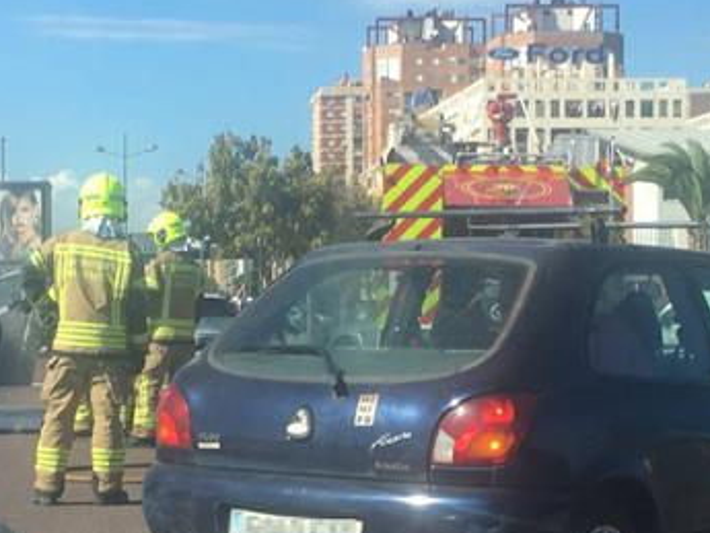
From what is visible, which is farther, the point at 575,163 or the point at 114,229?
the point at 575,163

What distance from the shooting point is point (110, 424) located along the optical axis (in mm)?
9243

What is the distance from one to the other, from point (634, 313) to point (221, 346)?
5.38 feet

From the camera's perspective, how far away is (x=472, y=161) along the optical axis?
14683 mm

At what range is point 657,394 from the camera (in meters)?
5.93

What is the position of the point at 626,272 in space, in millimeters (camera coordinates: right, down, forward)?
(1063, 25, 6131)

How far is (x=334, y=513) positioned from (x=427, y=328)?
34.9 inches

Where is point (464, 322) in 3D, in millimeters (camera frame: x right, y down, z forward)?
(408, 208, 5846)

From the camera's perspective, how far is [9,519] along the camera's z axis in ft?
29.4

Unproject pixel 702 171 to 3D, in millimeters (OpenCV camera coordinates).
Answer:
(9880, -2684, 44668)

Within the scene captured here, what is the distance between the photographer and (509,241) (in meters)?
6.19

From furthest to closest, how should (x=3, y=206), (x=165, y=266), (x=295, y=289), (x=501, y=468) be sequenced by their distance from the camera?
1. (x=3, y=206)
2. (x=165, y=266)
3. (x=295, y=289)
4. (x=501, y=468)

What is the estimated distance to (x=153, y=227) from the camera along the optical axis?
12.8 m

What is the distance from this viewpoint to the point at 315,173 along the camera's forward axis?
51.0 metres

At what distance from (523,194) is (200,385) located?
26.4 ft

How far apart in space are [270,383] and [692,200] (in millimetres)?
40219

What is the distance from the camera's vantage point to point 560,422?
18.0ft

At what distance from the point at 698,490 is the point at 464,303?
3.83ft

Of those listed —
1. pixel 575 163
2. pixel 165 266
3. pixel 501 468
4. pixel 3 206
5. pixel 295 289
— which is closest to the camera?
pixel 501 468

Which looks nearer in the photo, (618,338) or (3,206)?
(618,338)

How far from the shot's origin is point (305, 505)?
5.59m

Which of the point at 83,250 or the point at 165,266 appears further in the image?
the point at 165,266

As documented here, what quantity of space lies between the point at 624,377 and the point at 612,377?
0.09 m
